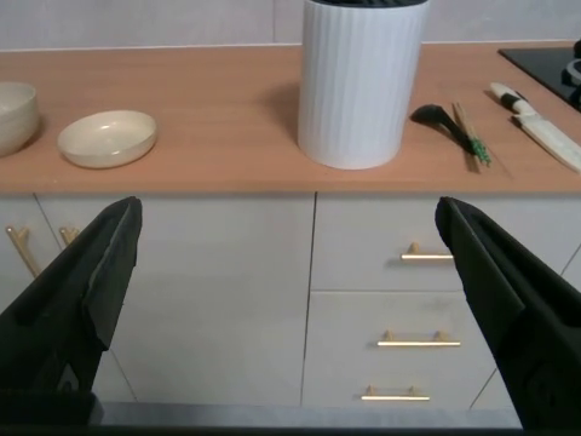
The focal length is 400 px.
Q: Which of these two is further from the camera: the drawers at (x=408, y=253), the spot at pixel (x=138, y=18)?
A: the spot at pixel (x=138, y=18)
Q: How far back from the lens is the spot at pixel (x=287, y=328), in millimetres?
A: 696 millimetres
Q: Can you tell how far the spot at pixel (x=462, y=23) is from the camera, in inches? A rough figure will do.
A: 35 inches
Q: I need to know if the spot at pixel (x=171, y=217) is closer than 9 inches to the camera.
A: no
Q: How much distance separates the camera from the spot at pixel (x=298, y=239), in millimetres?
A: 554 millimetres
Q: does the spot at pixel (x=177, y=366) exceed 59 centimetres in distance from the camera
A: yes
